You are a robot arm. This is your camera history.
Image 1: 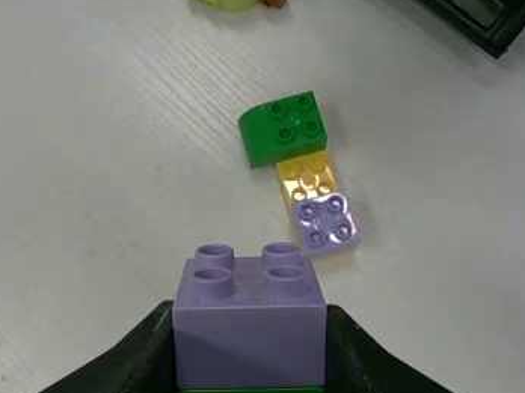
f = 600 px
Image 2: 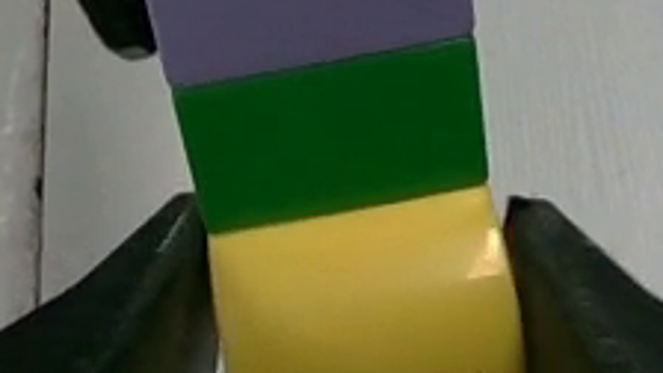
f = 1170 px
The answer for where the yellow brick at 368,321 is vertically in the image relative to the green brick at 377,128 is down.
